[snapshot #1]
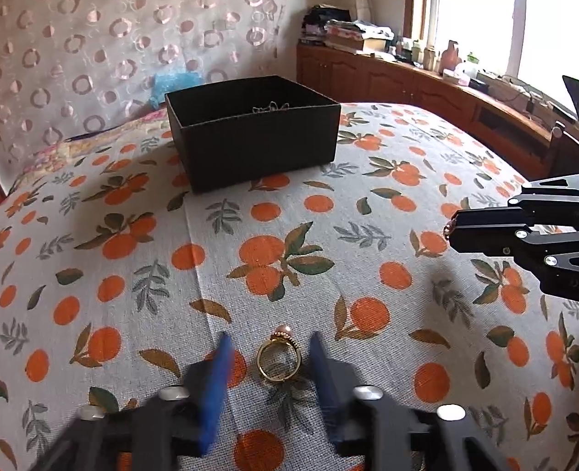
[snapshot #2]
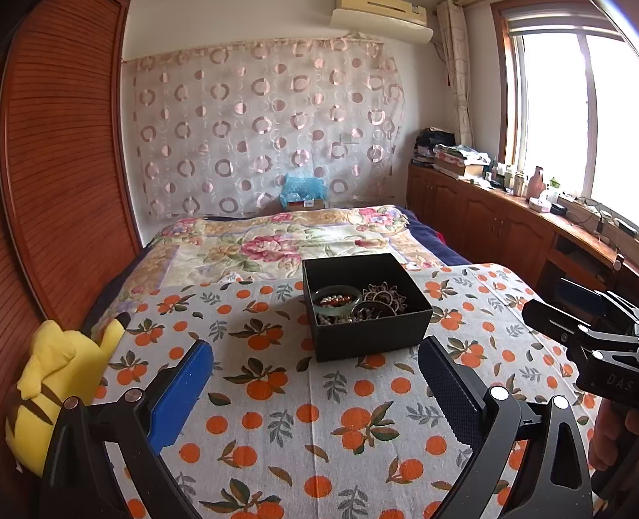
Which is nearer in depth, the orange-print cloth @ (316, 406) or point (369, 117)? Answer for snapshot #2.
orange-print cloth @ (316, 406)
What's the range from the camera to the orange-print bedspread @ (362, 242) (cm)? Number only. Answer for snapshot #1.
17.8
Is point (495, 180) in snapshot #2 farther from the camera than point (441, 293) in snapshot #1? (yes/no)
yes
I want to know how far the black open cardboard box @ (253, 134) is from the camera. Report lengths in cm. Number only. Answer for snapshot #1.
19.4
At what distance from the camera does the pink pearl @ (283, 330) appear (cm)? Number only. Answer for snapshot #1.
13.0
